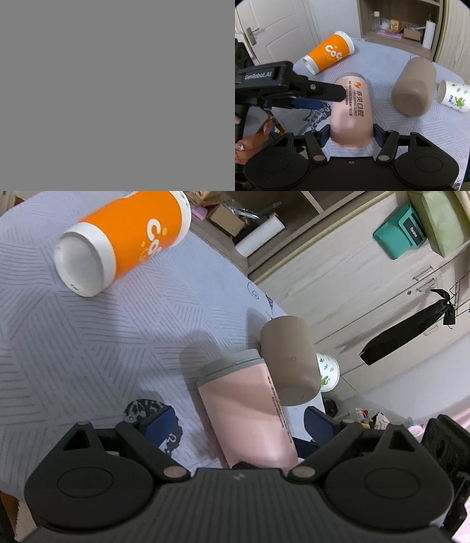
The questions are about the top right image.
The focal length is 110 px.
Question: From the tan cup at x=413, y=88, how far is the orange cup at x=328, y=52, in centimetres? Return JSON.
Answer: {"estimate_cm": 22.4}

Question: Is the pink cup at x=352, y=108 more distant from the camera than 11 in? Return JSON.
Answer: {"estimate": false}

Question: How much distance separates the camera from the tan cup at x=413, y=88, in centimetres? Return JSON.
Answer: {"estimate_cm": 14.2}

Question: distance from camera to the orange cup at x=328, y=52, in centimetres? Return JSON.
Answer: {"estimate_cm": 26.4}

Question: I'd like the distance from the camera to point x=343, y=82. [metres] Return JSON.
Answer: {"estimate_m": 0.151}

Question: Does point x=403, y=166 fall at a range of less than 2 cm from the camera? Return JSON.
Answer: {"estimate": false}

